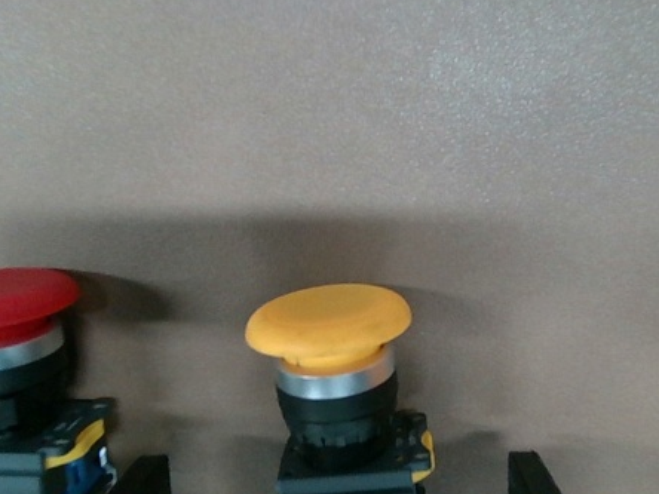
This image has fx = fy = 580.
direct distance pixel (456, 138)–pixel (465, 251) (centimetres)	3
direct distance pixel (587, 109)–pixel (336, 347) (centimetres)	9
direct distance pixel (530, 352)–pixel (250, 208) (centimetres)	8
